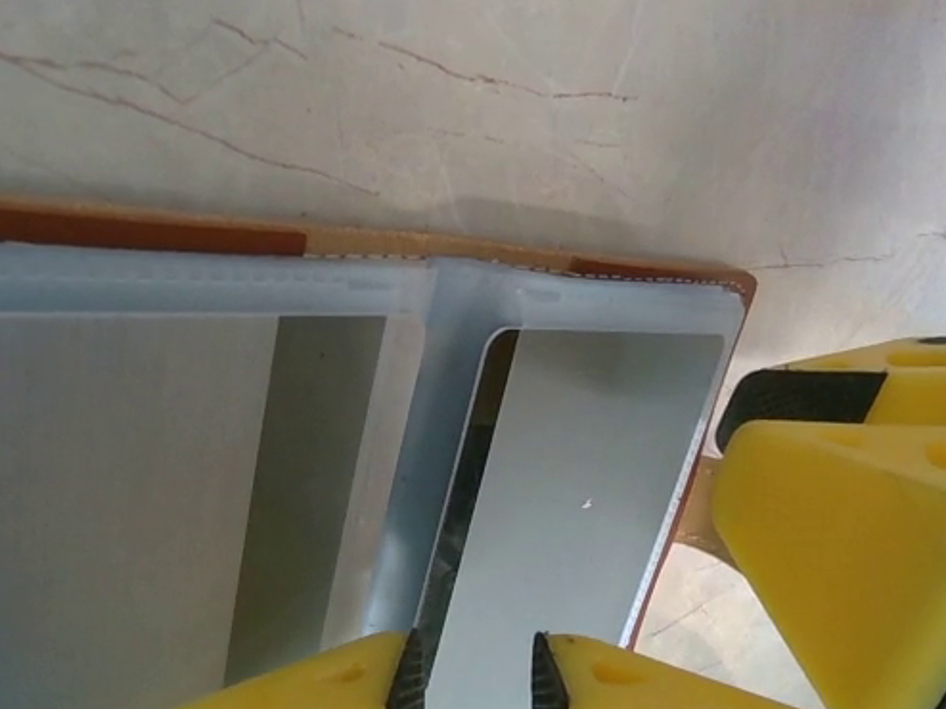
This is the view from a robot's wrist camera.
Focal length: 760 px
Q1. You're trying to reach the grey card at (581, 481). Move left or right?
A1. Right.

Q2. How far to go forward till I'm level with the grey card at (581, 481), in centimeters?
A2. About 2.7 cm.

